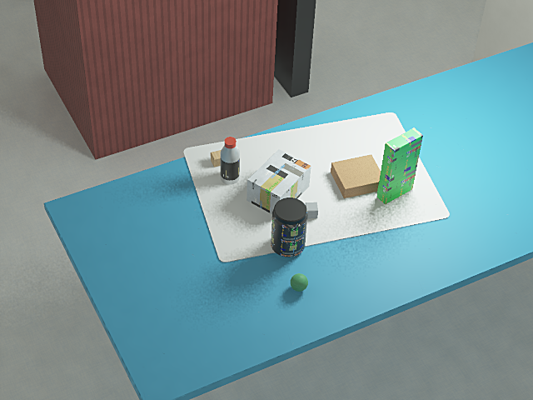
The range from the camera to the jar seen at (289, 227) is 249 cm.
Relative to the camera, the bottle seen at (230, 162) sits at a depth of 268 cm.
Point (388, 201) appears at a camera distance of 271 cm.
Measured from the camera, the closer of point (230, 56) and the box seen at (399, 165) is the box seen at (399, 165).
